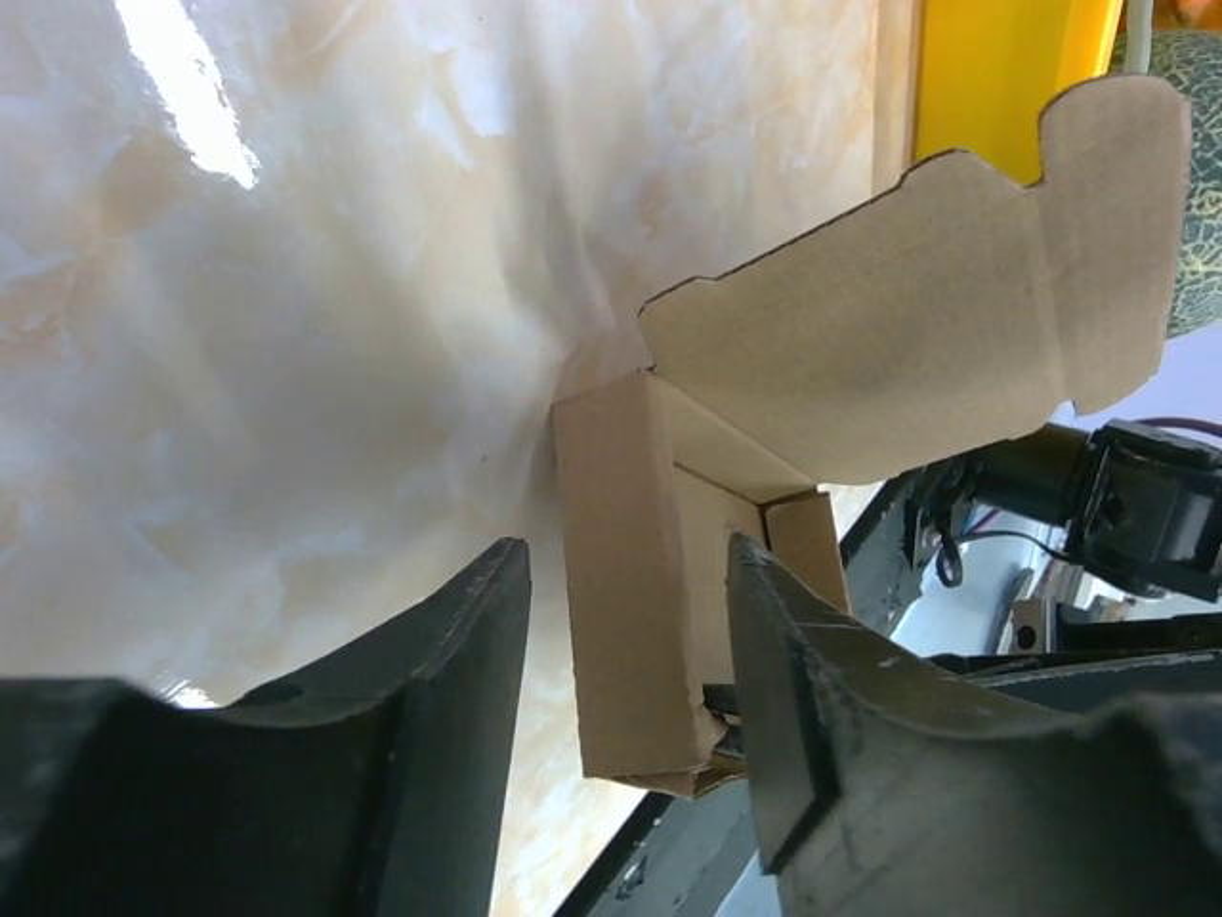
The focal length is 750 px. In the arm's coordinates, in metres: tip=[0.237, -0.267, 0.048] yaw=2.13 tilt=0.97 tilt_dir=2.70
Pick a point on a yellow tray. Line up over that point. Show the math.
Yellow tray: at (999, 58)
Spot straight below the gripper: (500, 502)
Error right in the image ≈ 0.196 m
Error up in the image ≈ 0.100 m
Image right, in the arm's axes = (cos(yaw), sin(yaw)) = (cos(2.13), sin(2.13)) = (-0.531, 0.848)
Image up, in the arm's axes = (-sin(yaw), cos(yaw)) = (-0.848, -0.531)
Move = error right × image right + error up × image up = 0.196 × (-0.531, 0.848) + 0.100 × (-0.848, -0.531) = (-0.189, 0.113) m
Goal = tip + move = (0.237, -0.267) + (-0.189, 0.113) = (0.048, -0.154) m
Distance to move = √((-0.189)² + 0.113²) = 0.220 m
Lined up to begin with (within 0.02 m)? 0.220 ≥ 0.02, so no
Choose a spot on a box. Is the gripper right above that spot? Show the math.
Box: at (923, 329)
Spot straight below the gripper: (500, 502)
Error right in the image ≈ 0.055 m
Error up in the image ≈ 0.040 m
Image right, in the arm's axes = (cos(yaw), sin(yaw)) = (cos(2.13), sin(2.13)) = (-0.531, 0.848)
Image up, in the arm's axes = (-sin(yaw), cos(yaw)) = (-0.848, -0.531)
Move = error right × image right + error up × image up = 0.055 × (-0.531, 0.848) + 0.040 × (-0.848, -0.531) = (-0.063, 0.025) m
Goal = tip + move = (0.237, -0.267) + (-0.063, 0.025) = (0.174, -0.242) m
Distance to move = √((-0.063)² + 0.025²) = 0.068 m
Lined up (within 0.02 m)? 0.068 ≥ 0.02, so no
